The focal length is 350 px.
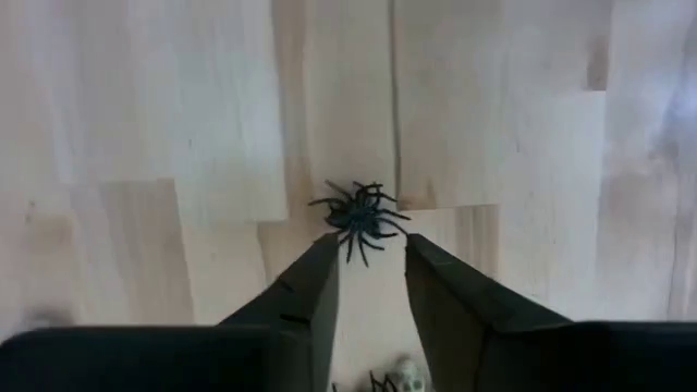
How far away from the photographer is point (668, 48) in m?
0.139

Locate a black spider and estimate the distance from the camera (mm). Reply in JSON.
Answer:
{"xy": [361, 218], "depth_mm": 143}

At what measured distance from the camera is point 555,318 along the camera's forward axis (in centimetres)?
6.1

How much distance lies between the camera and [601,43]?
0.137 meters

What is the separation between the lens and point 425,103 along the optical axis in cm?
13.8

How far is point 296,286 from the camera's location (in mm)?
71

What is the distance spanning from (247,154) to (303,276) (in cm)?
7.5

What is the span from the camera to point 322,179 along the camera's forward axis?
141 mm

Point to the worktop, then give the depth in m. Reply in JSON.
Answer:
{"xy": [142, 120], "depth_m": 0.133}

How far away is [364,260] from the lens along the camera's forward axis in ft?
0.484

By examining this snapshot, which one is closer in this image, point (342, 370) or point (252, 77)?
point (252, 77)

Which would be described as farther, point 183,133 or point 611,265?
point 611,265

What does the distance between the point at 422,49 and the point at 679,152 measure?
0.388 feet

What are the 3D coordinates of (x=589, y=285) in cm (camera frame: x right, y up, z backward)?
(10.8, -4.1, -15.6)

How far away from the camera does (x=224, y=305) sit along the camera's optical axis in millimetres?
148

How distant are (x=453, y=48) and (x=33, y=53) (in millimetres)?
154

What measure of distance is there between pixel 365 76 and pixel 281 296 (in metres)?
0.095

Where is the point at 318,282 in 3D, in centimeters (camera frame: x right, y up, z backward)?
(-0.6, -1.9, -7.4)
